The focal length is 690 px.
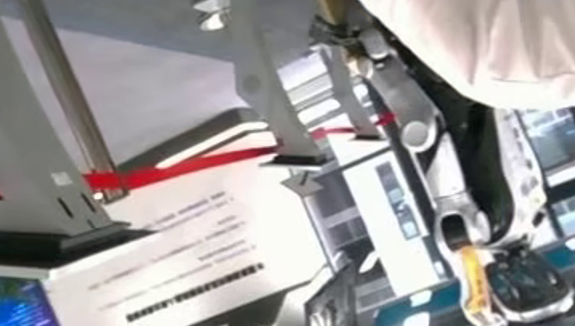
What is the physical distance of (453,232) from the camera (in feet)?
6.418

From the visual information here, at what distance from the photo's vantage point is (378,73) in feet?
6.427

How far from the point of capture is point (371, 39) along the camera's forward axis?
1.975 metres

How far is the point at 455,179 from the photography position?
6.312ft

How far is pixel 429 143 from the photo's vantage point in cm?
190.7

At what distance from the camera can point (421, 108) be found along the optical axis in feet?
6.350

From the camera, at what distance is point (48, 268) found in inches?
48.85

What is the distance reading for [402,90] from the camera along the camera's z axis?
76.32 inches
